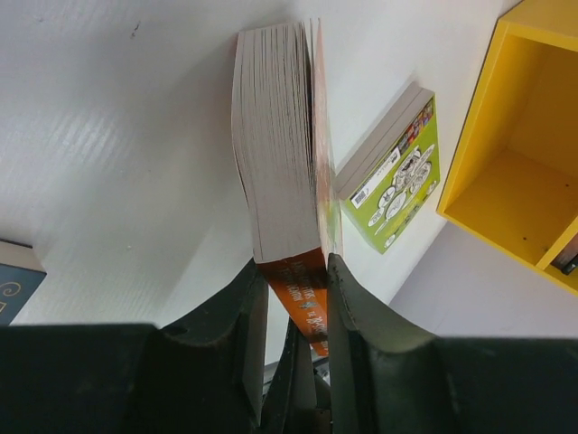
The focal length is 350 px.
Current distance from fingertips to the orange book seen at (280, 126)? The orange book seen at (280, 126) sits 5.7cm from the gripper's fingertips.
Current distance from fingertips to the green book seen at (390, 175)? The green book seen at (390, 175) sits 23.2cm from the gripper's fingertips.
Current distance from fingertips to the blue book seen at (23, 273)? The blue book seen at (23, 273) sits 11.6cm from the gripper's fingertips.
